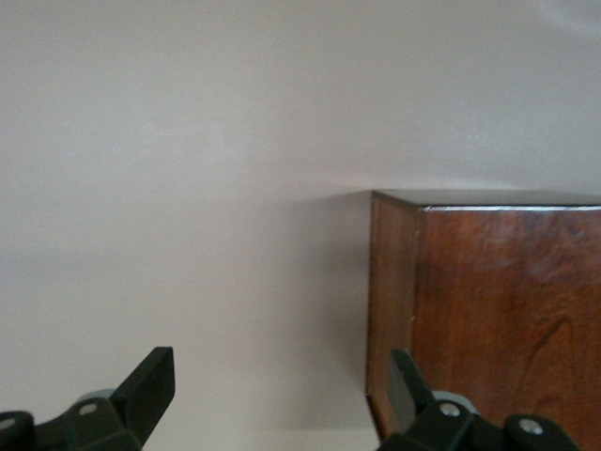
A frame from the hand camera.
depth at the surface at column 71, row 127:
529 millimetres
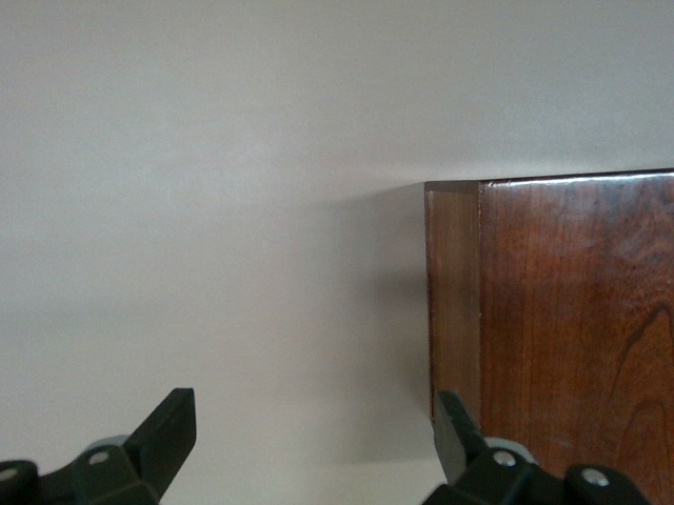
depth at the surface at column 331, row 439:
605 millimetres
